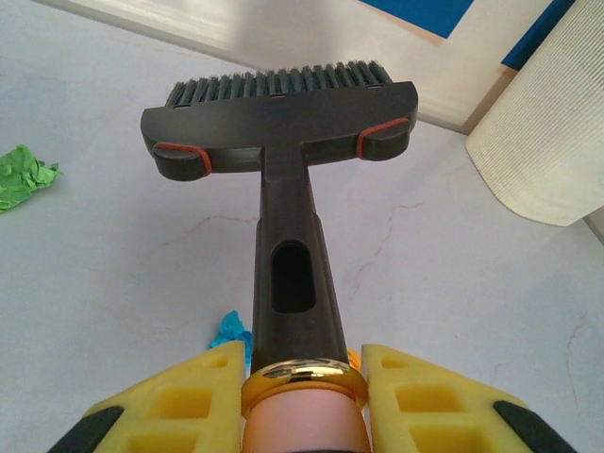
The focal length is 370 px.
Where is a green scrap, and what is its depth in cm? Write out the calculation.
Pixel: (24, 174)
Edges: (7, 153), (32, 193)
Span in the image = √((32 − 7)² + (193 − 153)²) = 47 px
Physical span ≈ 3.7 cm
Depth = focal length × physical span / span in the image = 370 × 3.7 / 47 = 29.1 cm
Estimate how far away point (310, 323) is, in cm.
8.9
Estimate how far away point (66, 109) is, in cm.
35.3
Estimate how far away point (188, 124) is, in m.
0.180
